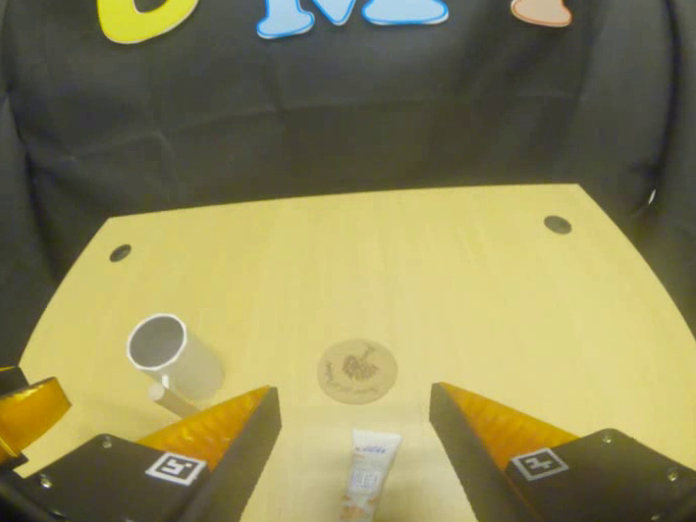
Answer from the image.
What's the distance from my viewpoint to the spot at [570, 175]?
[1] 25.2 inches
[2] 47.1 inches
Answer: 1
Assess if the spot at [443, 338] is at a larger distance from the camera than the spot at [566, 85].
[1] No
[2] Yes
Answer: 1
Measure the spot at [482, 275] to the spot at [521, 327], straight line.
[1] 4.2 inches
[2] 6.9 inches
Answer: 1
Depth reading at the spot at [521, 327]?
[1] 14.2 inches
[2] 10.1 inches
[3] 7.2 inches
[4] 5.1 inches
Answer: 1
Find the distance between the spot at [504, 318] and the camera.
[1] 3.5 inches
[2] 14.8 inches
[3] 7.2 inches
[4] 30.7 inches
Answer: 2
Need to know if the spot at [241, 208] is further from the camera than the spot at [482, 275].
[1] No
[2] Yes
Answer: 2
